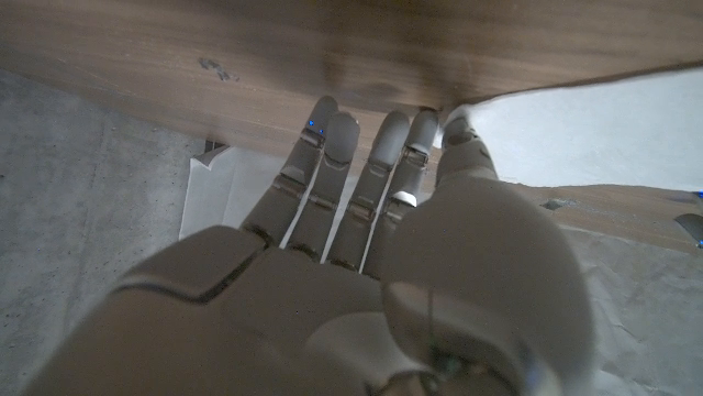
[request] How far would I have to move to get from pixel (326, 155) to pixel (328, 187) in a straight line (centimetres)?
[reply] approximately 1.5cm
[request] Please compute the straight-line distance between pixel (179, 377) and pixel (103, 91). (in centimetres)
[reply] approximately 47.5cm
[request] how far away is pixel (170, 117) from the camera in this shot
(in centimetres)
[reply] approximately 42.0cm
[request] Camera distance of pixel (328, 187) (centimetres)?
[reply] approximately 11.1cm
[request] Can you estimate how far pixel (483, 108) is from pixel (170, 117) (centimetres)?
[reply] approximately 49.7cm
